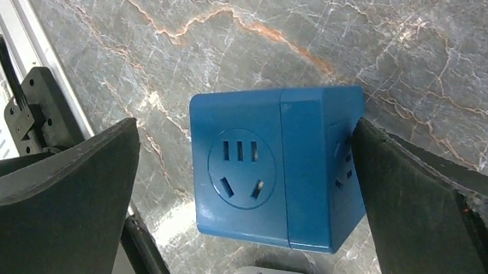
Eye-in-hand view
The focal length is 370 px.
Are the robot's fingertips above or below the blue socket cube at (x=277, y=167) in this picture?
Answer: above
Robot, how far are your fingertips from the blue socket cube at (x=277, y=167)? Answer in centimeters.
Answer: 2 cm
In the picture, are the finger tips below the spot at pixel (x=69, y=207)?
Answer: no
